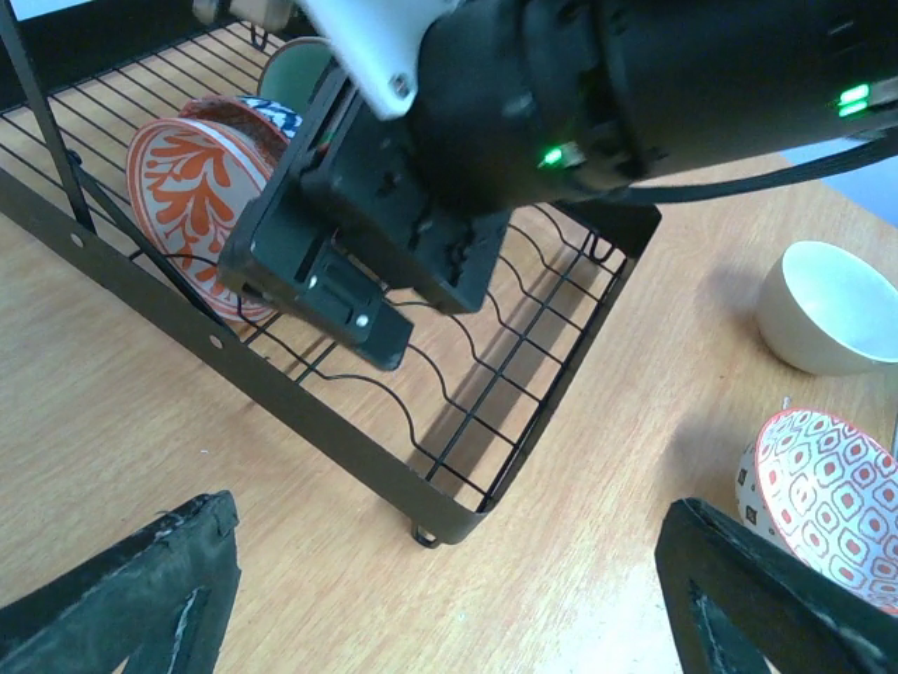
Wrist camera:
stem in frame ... No.
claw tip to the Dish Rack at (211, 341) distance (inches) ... 9
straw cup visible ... No.
